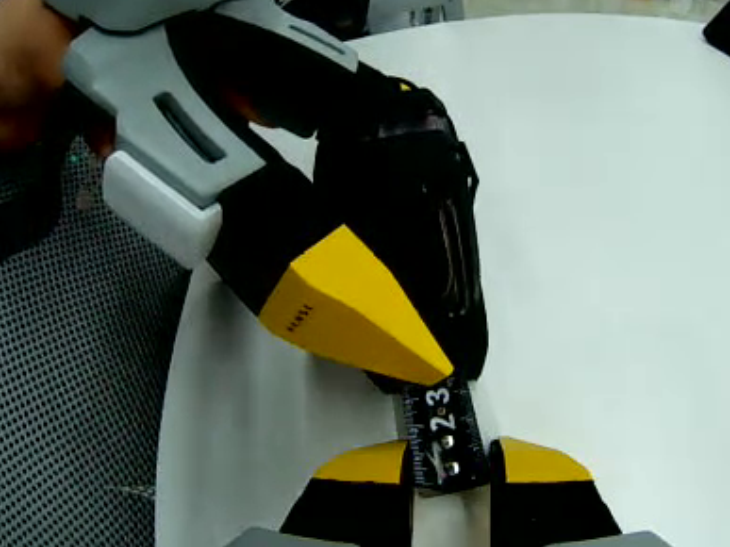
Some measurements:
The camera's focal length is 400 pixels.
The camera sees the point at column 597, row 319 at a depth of 5.4 inches.
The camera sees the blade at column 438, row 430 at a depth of 4.5 inches.
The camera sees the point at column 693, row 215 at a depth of 5.8 inches.
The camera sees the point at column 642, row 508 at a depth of 3.6 inches.
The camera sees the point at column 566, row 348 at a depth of 5.3 inches.
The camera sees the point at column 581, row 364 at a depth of 5.1 inches.
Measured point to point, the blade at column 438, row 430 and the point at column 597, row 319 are 3.1 inches apart.
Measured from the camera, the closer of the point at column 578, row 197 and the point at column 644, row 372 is the point at column 644, row 372.
